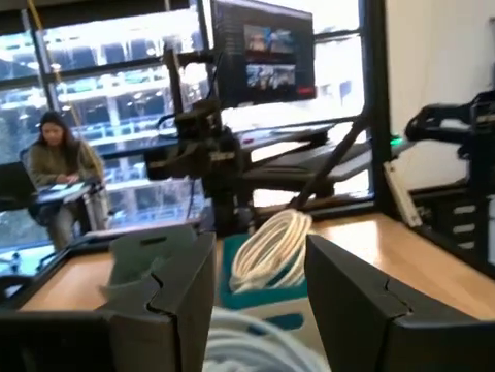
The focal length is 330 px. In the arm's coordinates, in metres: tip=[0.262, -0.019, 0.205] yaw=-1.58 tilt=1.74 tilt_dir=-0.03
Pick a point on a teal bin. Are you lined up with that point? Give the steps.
Teal bin: at (267, 298)
Spot straight below the gripper: below the image
Gap right in the image ≈ 0.016 m
Gap up in the image ≈ 0.238 m
Image right, in the arm's axes = (cos(yaw), sin(yaw)) = (cos(-1.58), sin(-1.58)) = (-0.009, -1.000)
Image up, in the arm's axes = (-sin(yaw), cos(yaw)) = (1.000, -0.009)
Move = gap right × image right + gap up × image up = 0.016 × (-0.009, -1.000) + 0.238 × (1.000, -0.009) = (0.238, -0.018) m
Target = tip + move = (0.262, -0.019) + (0.238, -0.018) = (0.500, -0.037) m
Length of the move = √(0.238² + (-0.018)²) = 0.239 m
Lined up (within 0.02 m)? 0.239 ≥ 0.02, so no
